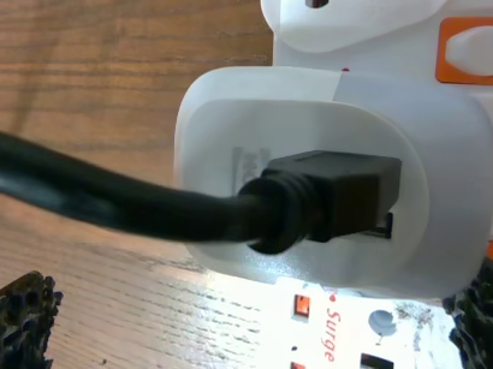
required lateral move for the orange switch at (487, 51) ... right
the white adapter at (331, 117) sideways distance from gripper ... 0.019 metres to the right
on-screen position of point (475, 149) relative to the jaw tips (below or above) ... above
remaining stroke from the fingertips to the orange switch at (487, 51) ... 0.021 metres
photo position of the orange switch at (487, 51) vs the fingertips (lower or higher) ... higher
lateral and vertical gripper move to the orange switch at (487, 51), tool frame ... 0.060 metres to the right, then 0.055 metres up
